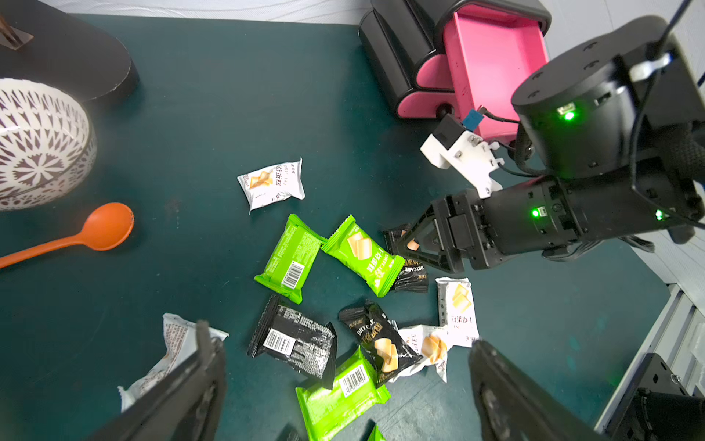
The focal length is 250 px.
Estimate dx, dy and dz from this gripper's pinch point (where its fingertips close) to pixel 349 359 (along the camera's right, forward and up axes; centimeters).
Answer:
(0.0, 14.5, -8.2)

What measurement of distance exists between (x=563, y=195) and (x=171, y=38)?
492mm

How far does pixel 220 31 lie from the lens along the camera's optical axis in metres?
0.38

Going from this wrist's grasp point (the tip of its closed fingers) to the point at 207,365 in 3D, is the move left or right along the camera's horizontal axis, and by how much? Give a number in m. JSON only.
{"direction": "left", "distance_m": 0.046}

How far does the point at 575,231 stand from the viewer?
0.17 meters

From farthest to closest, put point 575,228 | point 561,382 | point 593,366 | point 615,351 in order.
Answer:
point 615,351 → point 593,366 → point 561,382 → point 575,228

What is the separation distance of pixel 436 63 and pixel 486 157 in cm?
18.0

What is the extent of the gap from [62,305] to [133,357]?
0.07 meters

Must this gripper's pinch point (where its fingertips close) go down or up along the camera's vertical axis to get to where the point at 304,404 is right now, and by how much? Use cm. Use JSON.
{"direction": "down", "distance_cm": 10.5}

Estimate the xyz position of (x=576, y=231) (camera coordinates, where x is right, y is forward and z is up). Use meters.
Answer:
(0.155, 0.168, -0.012)

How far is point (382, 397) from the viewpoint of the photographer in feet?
0.78

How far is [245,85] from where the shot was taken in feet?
1.17

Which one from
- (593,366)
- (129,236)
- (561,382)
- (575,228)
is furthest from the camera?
(593,366)

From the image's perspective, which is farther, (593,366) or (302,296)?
(593,366)

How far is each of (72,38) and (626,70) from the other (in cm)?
49.2

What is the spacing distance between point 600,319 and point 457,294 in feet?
0.90

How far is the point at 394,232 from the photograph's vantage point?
12.63 inches

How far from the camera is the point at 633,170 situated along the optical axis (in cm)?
13.1

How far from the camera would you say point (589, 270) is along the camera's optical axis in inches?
16.47

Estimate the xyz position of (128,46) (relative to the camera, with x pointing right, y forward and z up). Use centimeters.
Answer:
(-28.9, 32.4, 20.5)

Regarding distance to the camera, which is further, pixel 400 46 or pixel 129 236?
pixel 400 46

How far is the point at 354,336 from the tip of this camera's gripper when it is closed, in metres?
0.18

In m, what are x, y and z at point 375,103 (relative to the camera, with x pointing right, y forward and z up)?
(0.047, 0.427, 0.177)

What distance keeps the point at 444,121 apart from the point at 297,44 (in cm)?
31.4

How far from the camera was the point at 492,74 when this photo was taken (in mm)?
332

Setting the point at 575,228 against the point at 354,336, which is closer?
the point at 575,228

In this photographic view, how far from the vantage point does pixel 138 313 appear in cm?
21.4
